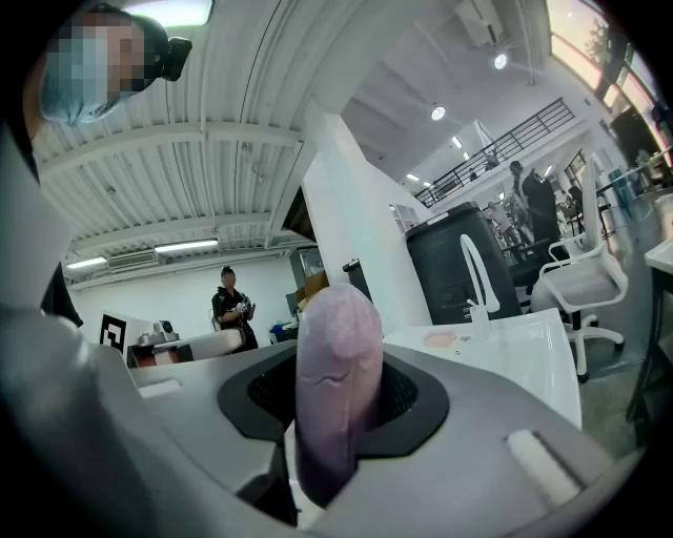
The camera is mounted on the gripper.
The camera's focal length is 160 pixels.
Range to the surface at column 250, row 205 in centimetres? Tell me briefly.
Approximately 258 centimeters.
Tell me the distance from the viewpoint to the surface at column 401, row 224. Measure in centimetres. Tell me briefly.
239 centimeters.
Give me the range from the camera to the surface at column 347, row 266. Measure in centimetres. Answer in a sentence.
It's 154 centimeters away.
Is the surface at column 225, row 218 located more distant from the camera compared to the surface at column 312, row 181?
Yes.
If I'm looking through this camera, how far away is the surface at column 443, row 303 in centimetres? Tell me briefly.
Looks like 86 centimeters.
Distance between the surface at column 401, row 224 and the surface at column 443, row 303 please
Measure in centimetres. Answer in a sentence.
It's about 180 centimeters.
